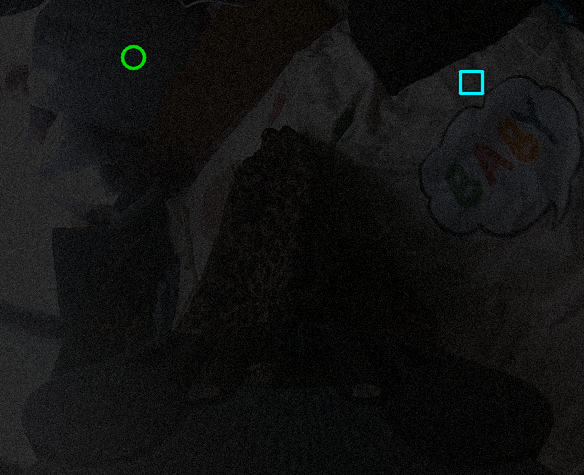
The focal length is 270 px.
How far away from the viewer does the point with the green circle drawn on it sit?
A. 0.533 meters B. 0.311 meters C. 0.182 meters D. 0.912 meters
A
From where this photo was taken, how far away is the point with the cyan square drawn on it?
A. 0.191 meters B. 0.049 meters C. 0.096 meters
A
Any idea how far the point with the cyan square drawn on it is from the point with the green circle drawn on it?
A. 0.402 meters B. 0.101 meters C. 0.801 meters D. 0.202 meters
C
